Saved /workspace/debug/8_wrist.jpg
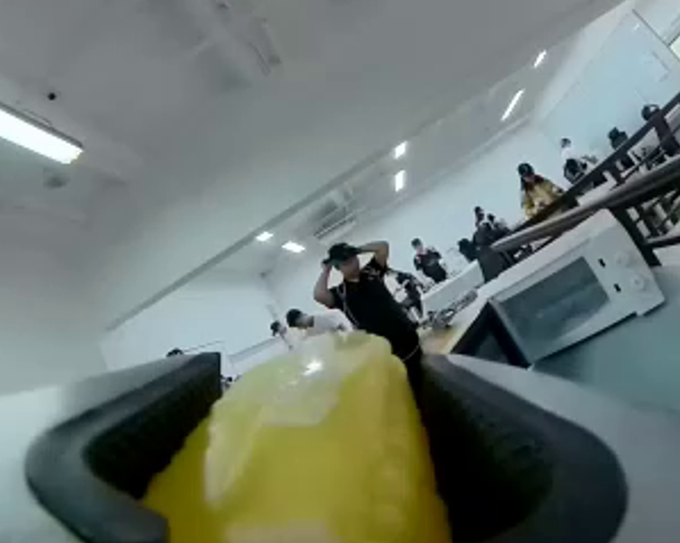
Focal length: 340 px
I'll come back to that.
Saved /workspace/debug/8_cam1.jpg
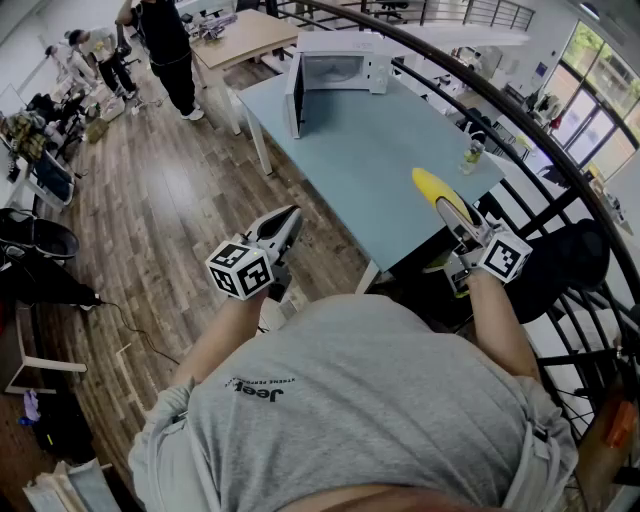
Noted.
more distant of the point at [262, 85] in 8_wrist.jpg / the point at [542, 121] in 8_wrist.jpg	the point at [542, 121] in 8_wrist.jpg
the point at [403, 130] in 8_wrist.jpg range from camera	2.51 m
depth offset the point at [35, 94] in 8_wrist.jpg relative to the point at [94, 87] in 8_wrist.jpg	-0.30 m
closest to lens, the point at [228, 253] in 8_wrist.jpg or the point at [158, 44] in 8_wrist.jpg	the point at [158, 44] in 8_wrist.jpg
